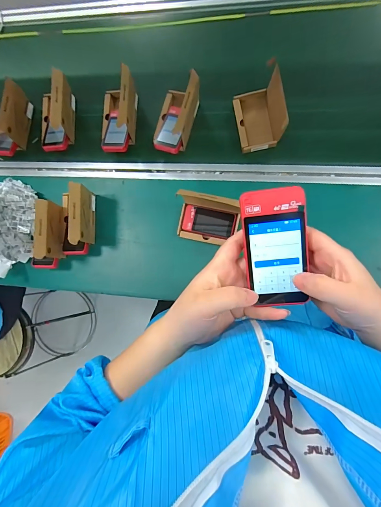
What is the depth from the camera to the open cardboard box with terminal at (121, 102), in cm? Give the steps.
Edges: (122, 63), (116, 152)
True span parallel to the image plane ≈ 22.1 cm
Span in pixels = √((122 − 116)² + (152 − 63)²) = 89 px
Focal length ≈ 290 px
Distance = focal length × true span ÷ span in pixels = 290 × 22.1 ÷ 89 = 72.0 cm
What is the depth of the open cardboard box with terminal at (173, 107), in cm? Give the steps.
Edges: (192, 69), (166, 152)
True span parallel to the image plane ≈ 20.8 cm
Span in pixels = √((192 − 166)² + (152 − 69)²) = 87 px
Distance = focal length × true span ÷ span in pixels = 290 × 20.8 ÷ 87 = 69.3 cm
